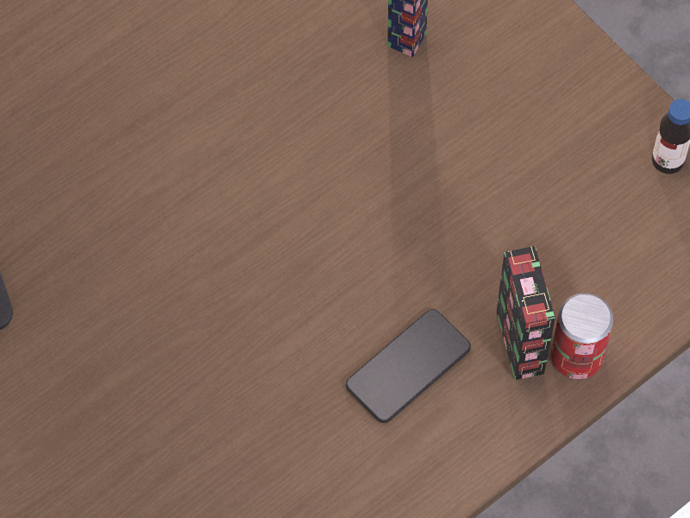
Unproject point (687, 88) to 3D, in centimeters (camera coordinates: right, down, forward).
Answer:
(59.2, -29.4, 368.4)

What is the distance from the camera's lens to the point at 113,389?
265.6 cm

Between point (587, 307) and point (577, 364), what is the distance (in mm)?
85

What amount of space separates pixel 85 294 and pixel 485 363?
514 mm

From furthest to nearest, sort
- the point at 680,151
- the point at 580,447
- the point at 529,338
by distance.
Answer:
the point at 580,447, the point at 680,151, the point at 529,338

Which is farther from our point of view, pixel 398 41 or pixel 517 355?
pixel 398 41

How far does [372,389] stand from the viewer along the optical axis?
8.672 feet

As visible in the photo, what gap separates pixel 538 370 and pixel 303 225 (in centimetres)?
36.2

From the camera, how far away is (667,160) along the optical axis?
2.746m

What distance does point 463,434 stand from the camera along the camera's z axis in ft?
8.613

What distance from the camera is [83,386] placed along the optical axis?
265.8 centimetres

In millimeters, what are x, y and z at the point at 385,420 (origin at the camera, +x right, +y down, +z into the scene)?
(50, 198, 2626)

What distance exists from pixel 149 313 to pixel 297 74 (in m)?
0.394

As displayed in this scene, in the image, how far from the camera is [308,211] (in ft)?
9.056

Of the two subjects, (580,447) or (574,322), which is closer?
(574,322)

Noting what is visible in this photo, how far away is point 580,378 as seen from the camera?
8.688ft

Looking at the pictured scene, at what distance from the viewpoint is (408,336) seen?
2674 mm
